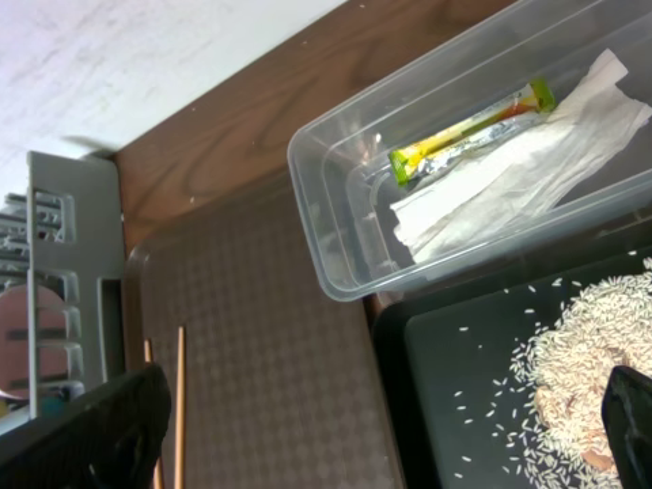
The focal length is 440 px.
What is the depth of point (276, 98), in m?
0.474
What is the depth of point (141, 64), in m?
0.464
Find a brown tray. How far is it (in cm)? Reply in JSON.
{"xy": [285, 414], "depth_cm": 40.0}
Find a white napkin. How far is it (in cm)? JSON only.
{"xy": [503, 188], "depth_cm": 34.1}
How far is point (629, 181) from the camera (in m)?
0.252
